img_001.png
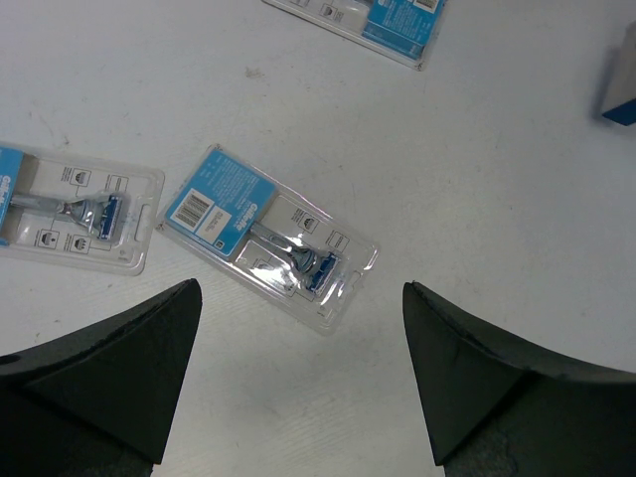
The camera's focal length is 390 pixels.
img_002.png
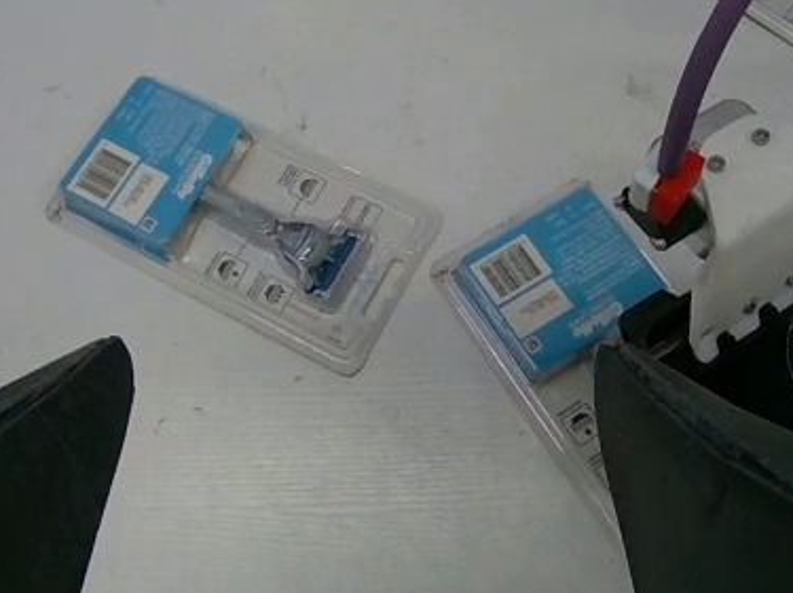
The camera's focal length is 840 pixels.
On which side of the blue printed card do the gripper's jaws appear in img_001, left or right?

right

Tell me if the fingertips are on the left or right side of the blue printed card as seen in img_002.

left

